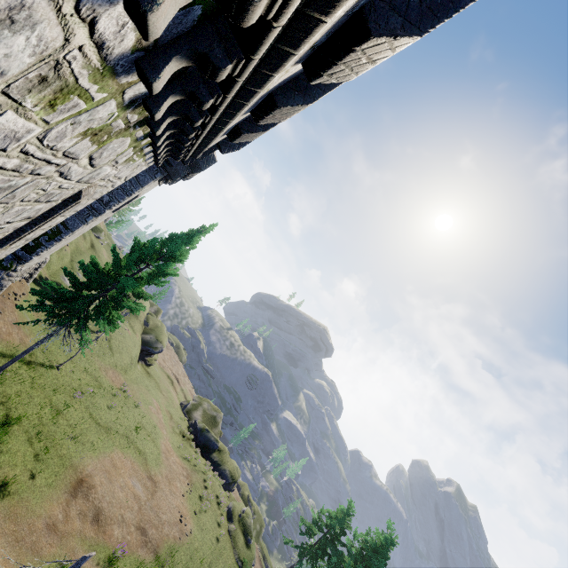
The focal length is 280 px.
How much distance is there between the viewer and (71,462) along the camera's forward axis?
17.4 metres

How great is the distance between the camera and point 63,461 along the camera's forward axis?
55.5 feet

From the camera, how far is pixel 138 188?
1802 centimetres

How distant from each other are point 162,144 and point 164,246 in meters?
12.5

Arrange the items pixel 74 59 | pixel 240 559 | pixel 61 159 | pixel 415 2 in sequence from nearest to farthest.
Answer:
pixel 74 59 → pixel 415 2 → pixel 61 159 → pixel 240 559

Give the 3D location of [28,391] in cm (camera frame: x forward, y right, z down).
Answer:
(1750, -1572, 664)

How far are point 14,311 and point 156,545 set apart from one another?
1955 cm

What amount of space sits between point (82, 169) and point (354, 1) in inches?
166

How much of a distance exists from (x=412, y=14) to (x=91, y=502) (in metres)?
24.4

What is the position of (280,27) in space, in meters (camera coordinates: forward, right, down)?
(2.05, -0.02, -1.86)

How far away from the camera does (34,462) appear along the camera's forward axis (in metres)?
15.2

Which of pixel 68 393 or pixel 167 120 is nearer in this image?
pixel 167 120

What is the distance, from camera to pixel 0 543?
1148 centimetres

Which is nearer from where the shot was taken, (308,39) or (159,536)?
(308,39)

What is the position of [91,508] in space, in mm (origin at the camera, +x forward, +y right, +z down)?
(16500, -11163, 13071)

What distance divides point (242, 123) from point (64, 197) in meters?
4.37

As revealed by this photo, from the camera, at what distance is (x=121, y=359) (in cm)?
3497

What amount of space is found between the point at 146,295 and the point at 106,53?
59.6 feet

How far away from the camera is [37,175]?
336 centimetres

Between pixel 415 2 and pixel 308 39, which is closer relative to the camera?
pixel 308 39

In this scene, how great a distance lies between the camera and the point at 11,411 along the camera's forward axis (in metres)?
15.5

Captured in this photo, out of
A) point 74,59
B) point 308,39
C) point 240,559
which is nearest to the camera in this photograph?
point 74,59

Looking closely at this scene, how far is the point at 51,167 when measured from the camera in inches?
134
